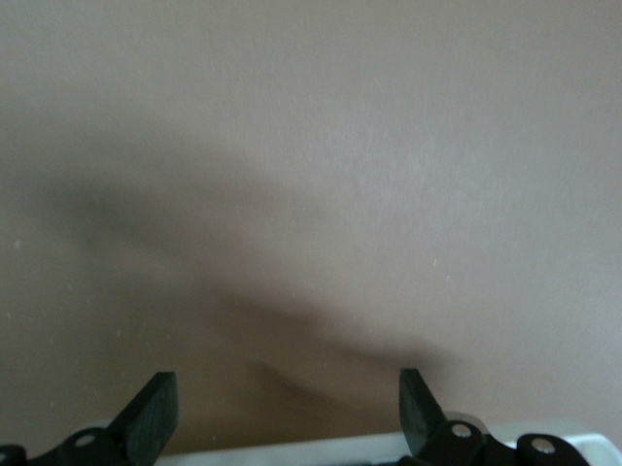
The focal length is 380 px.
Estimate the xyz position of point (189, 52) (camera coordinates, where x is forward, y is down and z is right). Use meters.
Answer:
(0.167, -0.082, -0.056)

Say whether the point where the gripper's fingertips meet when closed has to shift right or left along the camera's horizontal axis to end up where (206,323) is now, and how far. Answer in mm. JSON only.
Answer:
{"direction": "left", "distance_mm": 45}

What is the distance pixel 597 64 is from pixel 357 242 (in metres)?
0.148

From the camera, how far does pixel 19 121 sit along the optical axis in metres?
0.166

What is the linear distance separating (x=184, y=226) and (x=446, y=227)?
0.435 feet

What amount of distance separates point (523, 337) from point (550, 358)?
0.079 feet

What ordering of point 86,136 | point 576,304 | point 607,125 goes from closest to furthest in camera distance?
point 86,136 < point 607,125 < point 576,304

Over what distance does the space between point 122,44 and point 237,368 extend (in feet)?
0.541

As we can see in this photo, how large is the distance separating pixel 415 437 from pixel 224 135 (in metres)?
0.146

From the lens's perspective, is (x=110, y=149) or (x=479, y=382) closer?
(x=110, y=149)

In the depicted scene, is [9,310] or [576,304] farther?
[576,304]

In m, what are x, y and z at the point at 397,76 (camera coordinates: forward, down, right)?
(0.178, -0.076, 0.040)

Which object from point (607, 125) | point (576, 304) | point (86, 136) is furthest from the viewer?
point (576, 304)

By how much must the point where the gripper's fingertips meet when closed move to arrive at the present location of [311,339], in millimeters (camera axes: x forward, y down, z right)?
(37, -8, 9)

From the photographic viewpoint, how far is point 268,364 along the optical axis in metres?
0.202

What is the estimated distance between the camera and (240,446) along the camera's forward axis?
211mm

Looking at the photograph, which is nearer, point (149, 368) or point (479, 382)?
point (149, 368)

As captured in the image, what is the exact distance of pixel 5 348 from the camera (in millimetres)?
186

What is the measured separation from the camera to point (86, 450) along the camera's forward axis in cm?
9.9

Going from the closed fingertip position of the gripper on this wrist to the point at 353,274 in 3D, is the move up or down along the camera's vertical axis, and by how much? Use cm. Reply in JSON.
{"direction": "up", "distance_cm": 4.3}

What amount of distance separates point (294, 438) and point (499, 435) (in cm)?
11.1

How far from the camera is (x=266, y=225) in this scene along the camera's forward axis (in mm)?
186

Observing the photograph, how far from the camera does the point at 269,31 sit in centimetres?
16.8

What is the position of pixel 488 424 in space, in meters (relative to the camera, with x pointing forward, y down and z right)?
(0.224, 0.113, 0.105)

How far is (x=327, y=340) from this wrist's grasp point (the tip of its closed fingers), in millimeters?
42

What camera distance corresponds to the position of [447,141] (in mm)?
186

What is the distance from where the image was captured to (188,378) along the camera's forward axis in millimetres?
199
